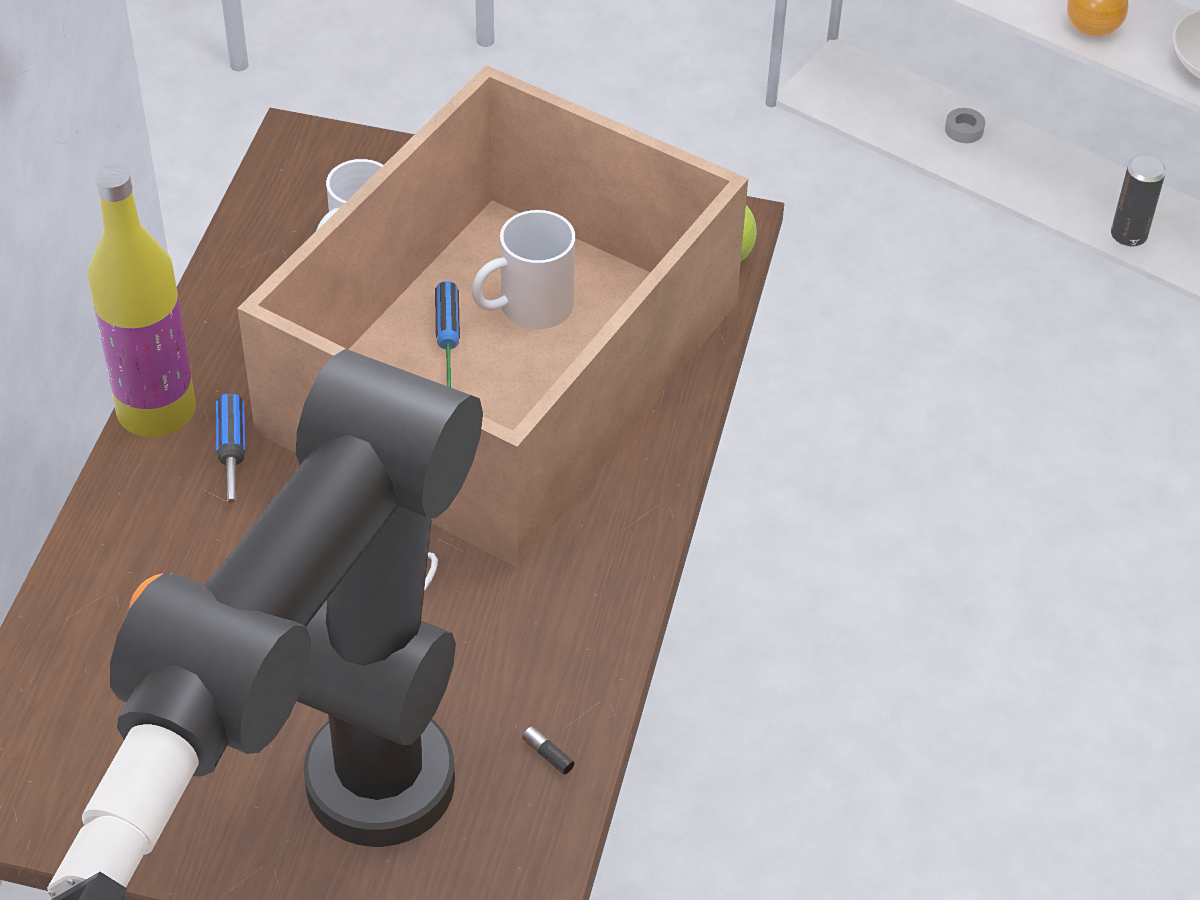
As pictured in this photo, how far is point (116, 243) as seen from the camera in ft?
6.679

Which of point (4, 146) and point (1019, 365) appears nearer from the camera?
point (4, 146)

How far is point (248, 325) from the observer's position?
208.7 cm

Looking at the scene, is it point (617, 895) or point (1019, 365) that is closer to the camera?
point (617, 895)

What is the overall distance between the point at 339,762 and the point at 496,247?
0.677 metres

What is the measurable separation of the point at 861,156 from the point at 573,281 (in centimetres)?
125.4

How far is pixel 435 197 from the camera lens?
2.300 metres

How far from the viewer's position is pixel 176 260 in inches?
128.70

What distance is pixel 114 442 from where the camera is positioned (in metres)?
2.196

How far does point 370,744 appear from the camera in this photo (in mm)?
1843

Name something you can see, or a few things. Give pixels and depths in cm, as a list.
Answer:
- battery (548, 750): 196.6 cm
- bottle (138, 316): 207.7 cm

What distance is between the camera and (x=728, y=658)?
2.844 m

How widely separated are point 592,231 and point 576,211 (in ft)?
0.087

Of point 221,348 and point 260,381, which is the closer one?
point 260,381

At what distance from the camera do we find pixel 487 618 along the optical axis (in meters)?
2.071

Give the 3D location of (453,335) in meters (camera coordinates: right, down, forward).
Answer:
(-0.143, -0.112, 2.263)

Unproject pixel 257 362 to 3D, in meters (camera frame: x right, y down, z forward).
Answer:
(-0.313, -0.080, 2.121)

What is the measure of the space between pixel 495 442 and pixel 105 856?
62.3 centimetres
